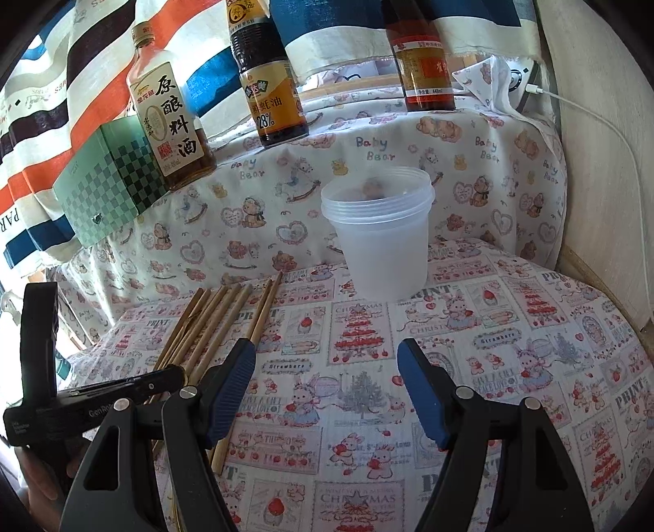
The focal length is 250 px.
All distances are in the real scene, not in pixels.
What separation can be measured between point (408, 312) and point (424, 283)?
38mm

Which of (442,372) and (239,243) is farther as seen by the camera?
(239,243)

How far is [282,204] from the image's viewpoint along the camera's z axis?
25.6cm

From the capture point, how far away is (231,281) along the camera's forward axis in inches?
12.56

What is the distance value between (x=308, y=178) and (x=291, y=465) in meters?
0.249

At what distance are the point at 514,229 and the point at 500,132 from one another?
0.115 meters

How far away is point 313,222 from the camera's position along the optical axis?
26.8 cm

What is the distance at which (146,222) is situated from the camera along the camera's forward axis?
26.1 cm

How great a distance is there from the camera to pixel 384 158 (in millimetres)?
222

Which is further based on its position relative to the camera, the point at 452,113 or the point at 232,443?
the point at 452,113

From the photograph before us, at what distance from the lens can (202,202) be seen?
0.837ft

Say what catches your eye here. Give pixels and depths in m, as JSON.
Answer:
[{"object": "frosted plastic cup", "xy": [380, 237], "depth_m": 0.175}]

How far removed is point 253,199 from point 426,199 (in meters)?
0.179

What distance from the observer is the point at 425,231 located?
17.8 centimetres

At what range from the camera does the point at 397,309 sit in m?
0.218

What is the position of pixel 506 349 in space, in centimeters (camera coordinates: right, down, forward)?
(13.7, 5.6, 15.0)

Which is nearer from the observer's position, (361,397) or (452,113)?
(361,397)

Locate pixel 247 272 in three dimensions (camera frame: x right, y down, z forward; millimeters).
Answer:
(-102, -4, 310)
